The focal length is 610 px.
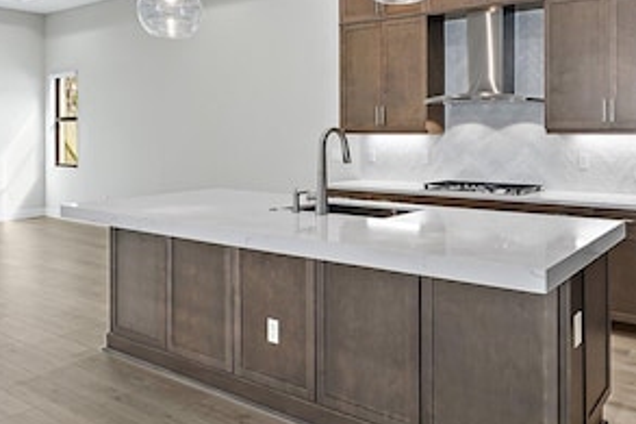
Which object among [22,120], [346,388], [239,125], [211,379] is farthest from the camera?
[22,120]

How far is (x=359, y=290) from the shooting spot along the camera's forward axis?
2.59 m

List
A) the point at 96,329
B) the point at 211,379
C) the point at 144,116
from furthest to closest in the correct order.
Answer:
the point at 144,116 > the point at 96,329 > the point at 211,379

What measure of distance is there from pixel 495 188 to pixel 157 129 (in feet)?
16.5

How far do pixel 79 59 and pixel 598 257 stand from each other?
8.73 metres

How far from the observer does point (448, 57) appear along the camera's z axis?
16.6 feet

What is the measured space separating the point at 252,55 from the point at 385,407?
5009 millimetres

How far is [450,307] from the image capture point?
2305 millimetres

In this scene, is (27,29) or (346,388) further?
(27,29)

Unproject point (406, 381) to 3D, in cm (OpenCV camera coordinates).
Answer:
(37, 65, 249)

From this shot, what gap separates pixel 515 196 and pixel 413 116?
1203 mm

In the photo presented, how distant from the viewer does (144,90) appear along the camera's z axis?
8.34m

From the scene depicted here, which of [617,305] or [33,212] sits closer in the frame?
[617,305]

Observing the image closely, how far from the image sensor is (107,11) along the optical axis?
28.8ft

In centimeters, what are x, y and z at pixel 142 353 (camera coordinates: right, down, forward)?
(-94, 76, 374)

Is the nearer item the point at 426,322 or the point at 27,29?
the point at 426,322

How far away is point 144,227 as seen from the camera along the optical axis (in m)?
3.15

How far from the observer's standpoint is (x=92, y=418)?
123 inches

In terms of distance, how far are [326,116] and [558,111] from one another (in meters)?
2.51

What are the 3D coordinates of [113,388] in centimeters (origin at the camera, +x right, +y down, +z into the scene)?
(-100, 87, 346)

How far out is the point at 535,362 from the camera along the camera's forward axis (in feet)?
6.88

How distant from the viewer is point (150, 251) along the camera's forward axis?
359 centimetres

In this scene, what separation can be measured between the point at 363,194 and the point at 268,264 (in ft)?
7.29
